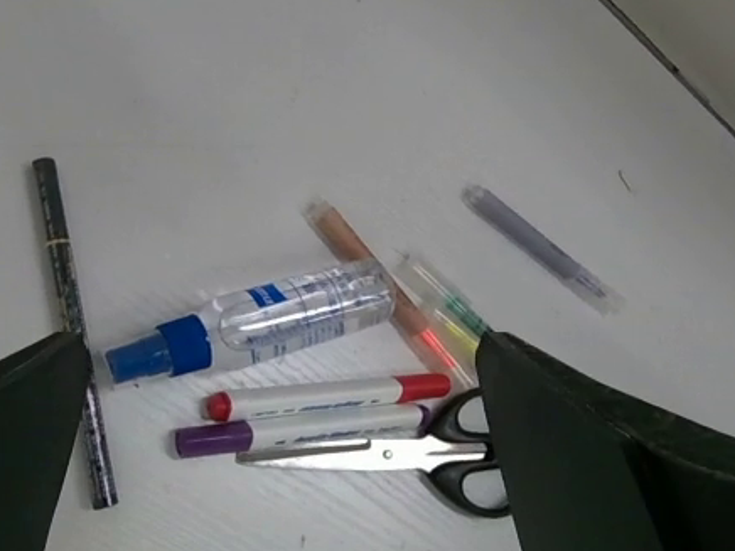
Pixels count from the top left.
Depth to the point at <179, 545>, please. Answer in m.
Depth: 0.257 m.
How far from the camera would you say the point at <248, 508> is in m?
Roughly 0.275 m.
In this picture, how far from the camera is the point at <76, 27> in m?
0.284 m from the camera.
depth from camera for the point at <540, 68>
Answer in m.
0.440 m.
